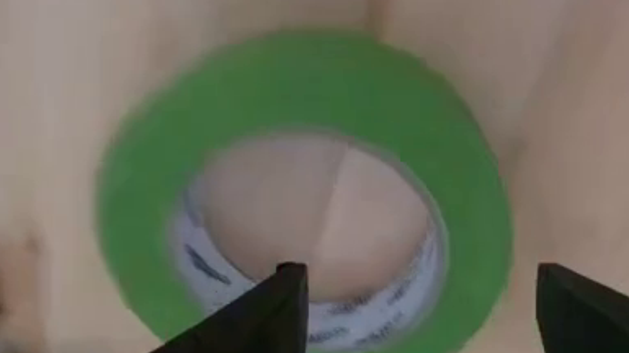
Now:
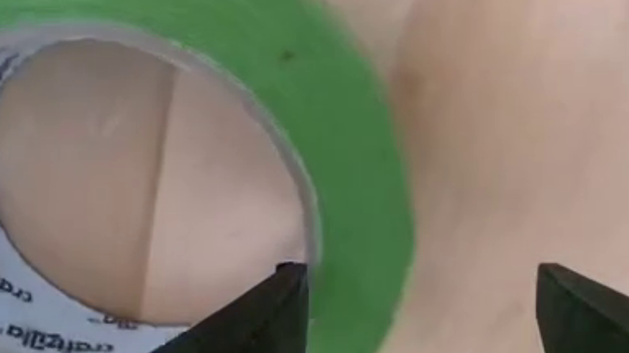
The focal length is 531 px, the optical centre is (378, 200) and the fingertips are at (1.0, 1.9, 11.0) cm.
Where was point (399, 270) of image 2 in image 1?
[501, 271]
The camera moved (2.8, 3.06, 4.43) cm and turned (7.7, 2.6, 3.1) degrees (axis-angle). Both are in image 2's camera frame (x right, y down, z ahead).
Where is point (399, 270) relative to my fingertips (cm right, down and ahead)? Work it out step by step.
Same point in image 1: (501, 271)
Lens distortion: small
Without the rotation = (501, 271) rotated by (-7.7, -2.6, -3.1) degrees = (484, 338)
Shift in x = 484 - 399 = 85 px
Pixels from centre = 484 - 378 = 106 px
Depth = (focal length · move right - pixels from centre · move ahead) / shift = (531 · 2.8 - 106 · 4.43) / 85 = (1486.8 - 469.58) / 85 = 1017.22 / 85 = 12.0 cm
Right of the camera = (x - centre x) · depth / focal length = (399 - 378) · 12.0 / 531 = 0.5 cm
Down from the camera = (y - centre y) · depth / focal length = (270 - 200) · 12.0 / 531 = 1.6 cm
Offset = (right, down, depth) - fingertips = (0.5, 1.6, 12.0) - (1.0, 1.9, 11.0) = (-0.5, -0.3, 1.0) cm
If I closed now, would that point be between the fingertips? maybe
